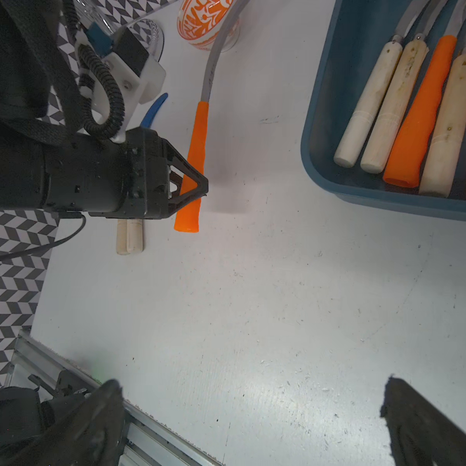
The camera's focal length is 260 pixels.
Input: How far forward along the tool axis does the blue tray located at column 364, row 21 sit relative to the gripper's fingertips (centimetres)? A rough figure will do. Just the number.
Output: 31
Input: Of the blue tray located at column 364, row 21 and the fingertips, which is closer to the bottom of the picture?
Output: the fingertips
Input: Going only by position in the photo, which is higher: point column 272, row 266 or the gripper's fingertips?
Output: point column 272, row 266
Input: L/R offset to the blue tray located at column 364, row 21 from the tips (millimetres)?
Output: 148 right
